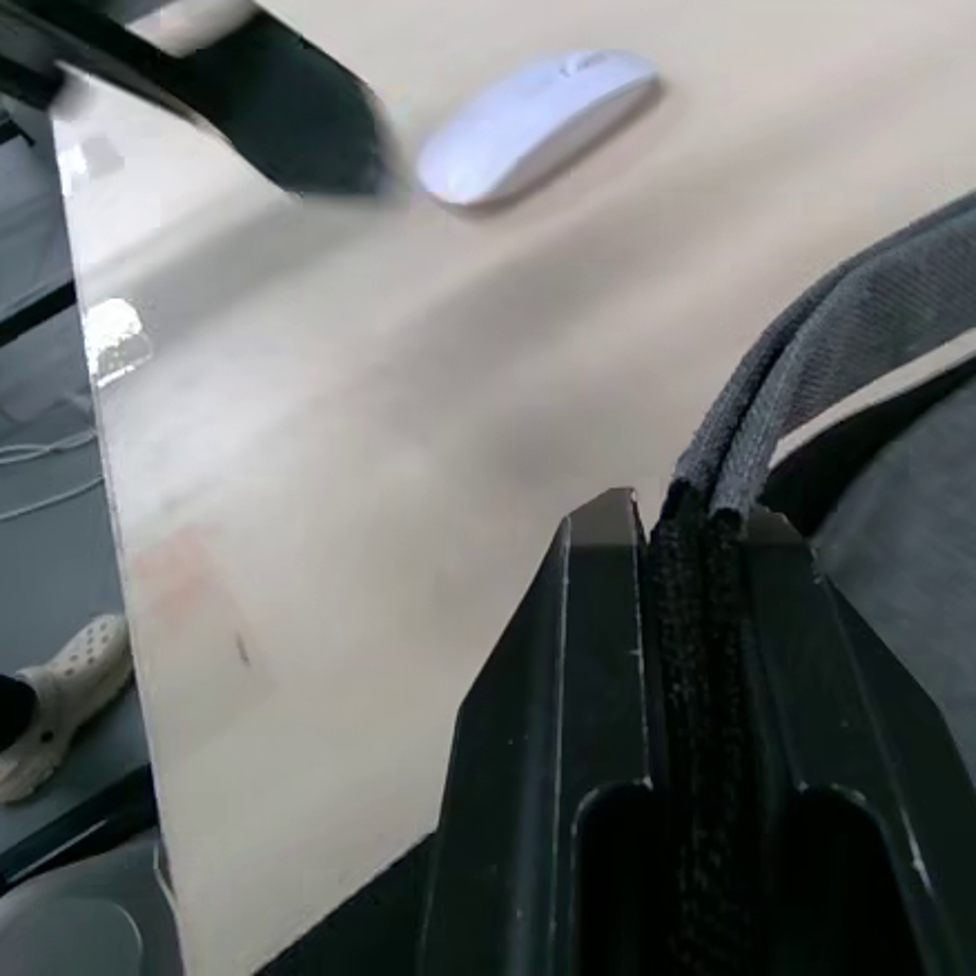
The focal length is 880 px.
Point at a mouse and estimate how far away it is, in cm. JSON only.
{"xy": [535, 119], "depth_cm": 35.4}
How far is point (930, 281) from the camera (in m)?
0.105
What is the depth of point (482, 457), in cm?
26.4
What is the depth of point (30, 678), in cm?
105.3
